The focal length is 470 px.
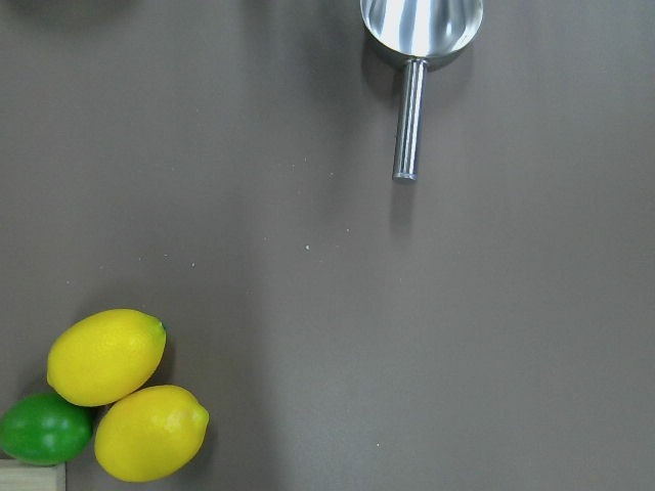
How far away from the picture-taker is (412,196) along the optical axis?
0.413 meters

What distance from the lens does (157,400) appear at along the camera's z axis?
1.162 feet

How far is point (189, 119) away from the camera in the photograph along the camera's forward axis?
0.419 metres

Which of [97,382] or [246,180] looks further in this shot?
[246,180]

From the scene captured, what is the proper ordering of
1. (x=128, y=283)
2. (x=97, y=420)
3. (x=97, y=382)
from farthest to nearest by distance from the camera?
1. (x=128, y=283)
2. (x=97, y=420)
3. (x=97, y=382)

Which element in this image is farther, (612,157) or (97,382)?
(612,157)

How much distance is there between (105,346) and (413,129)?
0.954 ft

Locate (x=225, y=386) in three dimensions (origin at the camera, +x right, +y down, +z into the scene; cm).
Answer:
(-8.8, 12.2, 40.4)

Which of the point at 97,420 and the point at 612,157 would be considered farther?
the point at 612,157

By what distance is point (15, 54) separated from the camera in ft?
1.388

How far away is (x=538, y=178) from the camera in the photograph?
413 millimetres

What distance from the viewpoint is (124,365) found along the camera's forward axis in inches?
13.82

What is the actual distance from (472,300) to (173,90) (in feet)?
1.052

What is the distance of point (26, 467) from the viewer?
369mm

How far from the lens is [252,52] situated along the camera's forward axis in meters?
0.422

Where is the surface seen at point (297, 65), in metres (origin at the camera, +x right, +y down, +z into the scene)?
(-0.028, -0.159, 0.421)

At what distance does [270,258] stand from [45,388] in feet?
0.729

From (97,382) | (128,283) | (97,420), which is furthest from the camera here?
(128,283)

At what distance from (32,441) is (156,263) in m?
0.159

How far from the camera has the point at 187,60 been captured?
1.384 ft

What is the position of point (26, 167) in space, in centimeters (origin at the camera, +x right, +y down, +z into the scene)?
(-26.7, -6.8, 41.6)

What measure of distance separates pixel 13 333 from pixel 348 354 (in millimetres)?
290

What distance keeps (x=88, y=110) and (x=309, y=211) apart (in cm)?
21.6
